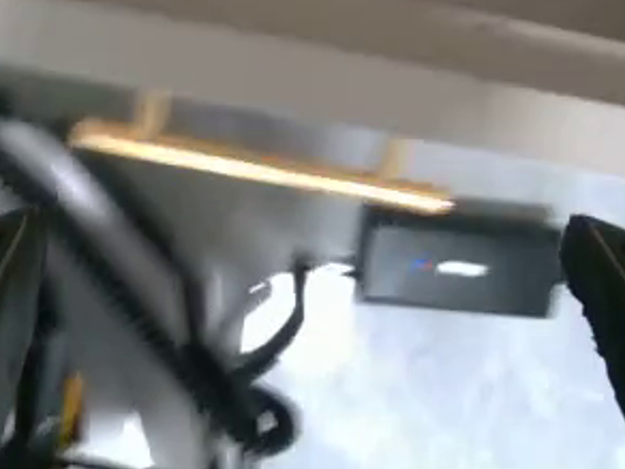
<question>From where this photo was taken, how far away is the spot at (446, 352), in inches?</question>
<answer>32.1 inches</answer>
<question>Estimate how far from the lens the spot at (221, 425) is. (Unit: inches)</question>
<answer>22.4 inches</answer>
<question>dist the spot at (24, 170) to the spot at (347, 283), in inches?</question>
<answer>15.7 inches</answer>
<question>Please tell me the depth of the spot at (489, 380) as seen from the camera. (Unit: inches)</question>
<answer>32.7 inches</answer>
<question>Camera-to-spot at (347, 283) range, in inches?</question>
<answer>30.9 inches</answer>
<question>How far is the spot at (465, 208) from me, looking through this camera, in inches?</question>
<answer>29.9 inches</answer>
